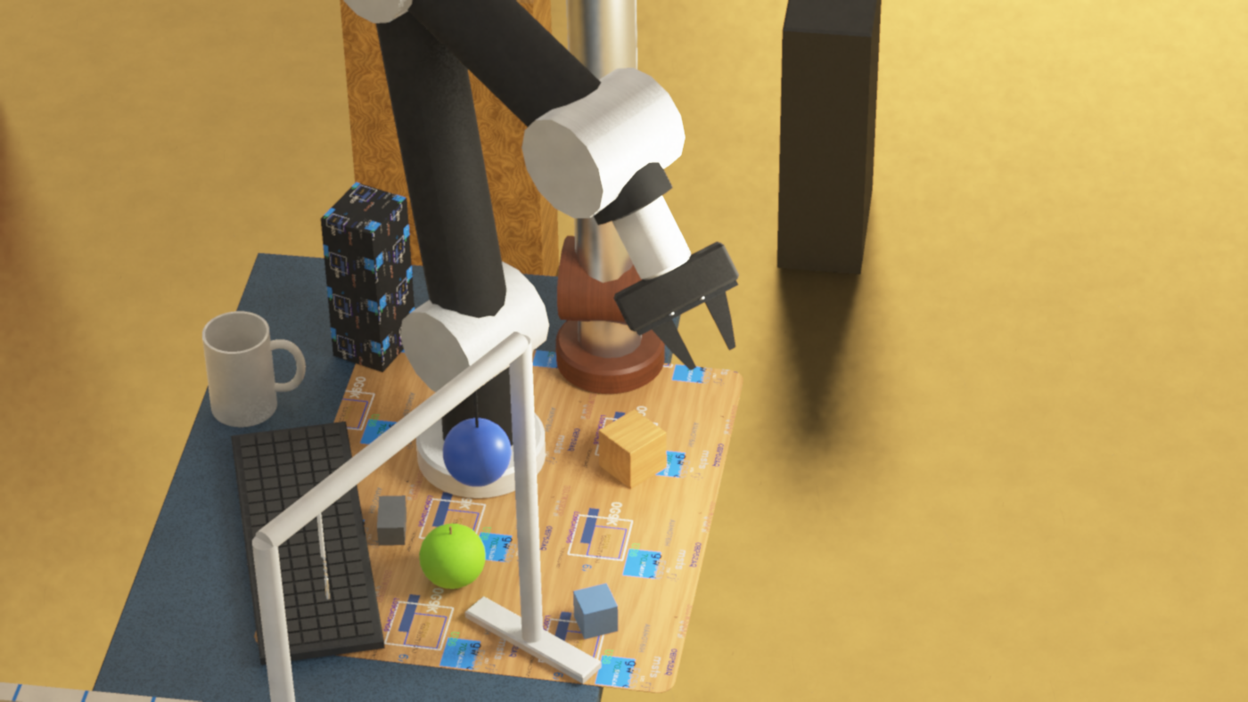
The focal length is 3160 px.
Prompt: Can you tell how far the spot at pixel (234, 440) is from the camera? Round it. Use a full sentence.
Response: The camera sees the spot at pixel (234, 440) at a depth of 3.5 m.

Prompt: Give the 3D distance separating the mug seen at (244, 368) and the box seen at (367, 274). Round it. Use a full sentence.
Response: The distance separating the mug seen at (244, 368) and the box seen at (367, 274) is roughly 0.2 m.

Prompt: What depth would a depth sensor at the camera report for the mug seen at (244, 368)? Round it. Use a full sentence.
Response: From where the picture was taken, the mug seen at (244, 368) is about 3.5 m away.

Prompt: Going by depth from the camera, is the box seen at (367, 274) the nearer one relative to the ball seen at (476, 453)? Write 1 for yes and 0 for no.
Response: 0

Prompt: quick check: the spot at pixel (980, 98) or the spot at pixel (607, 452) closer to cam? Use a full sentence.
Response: Between the spot at pixel (980, 98) and the spot at pixel (607, 452), the one that comes first in depth is the spot at pixel (607, 452).

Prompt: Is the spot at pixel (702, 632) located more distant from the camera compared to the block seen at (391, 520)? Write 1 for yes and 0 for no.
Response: 1

